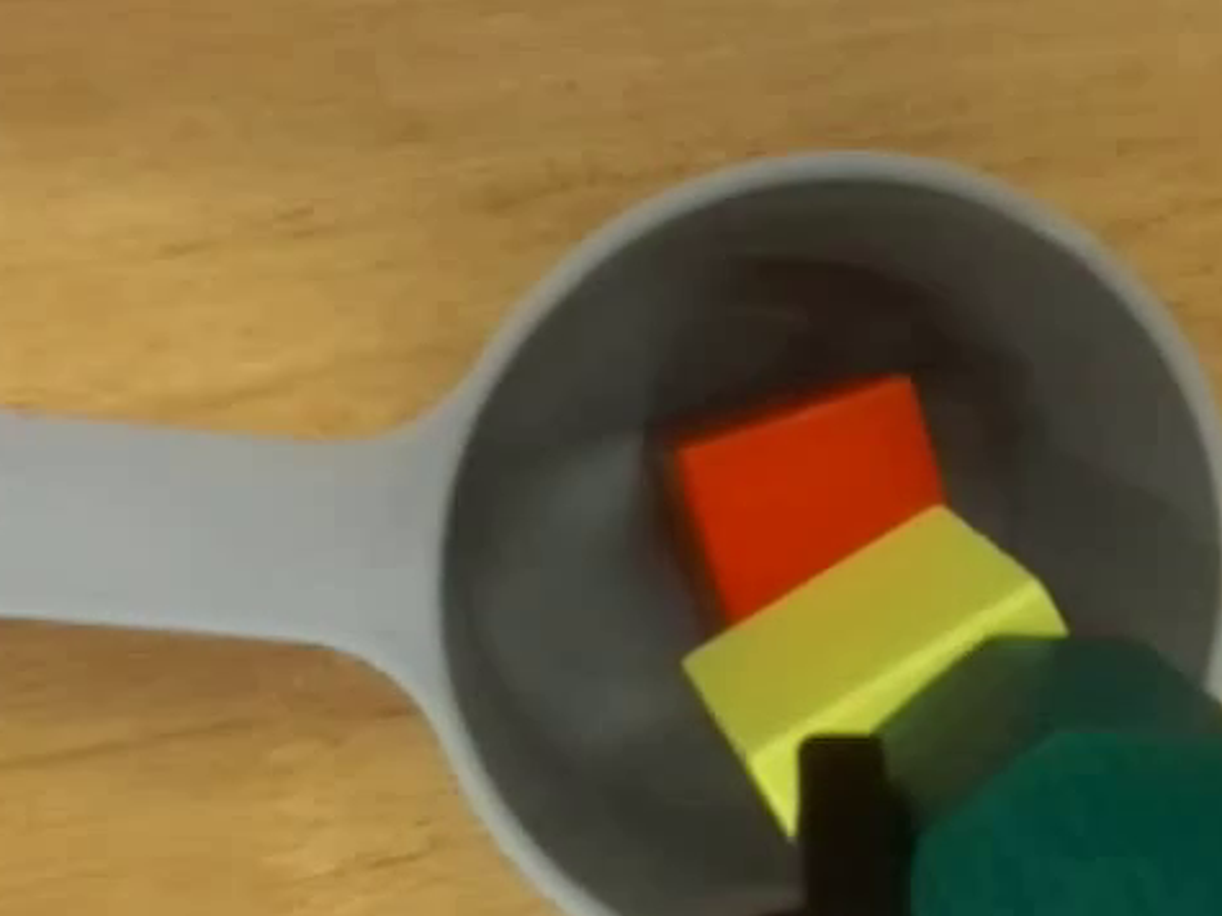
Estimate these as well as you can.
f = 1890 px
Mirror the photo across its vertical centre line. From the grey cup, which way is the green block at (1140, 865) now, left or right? left
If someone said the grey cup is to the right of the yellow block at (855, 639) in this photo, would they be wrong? yes
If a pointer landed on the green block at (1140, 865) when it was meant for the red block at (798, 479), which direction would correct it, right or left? left
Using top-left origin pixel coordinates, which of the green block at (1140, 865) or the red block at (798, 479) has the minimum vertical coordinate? the red block
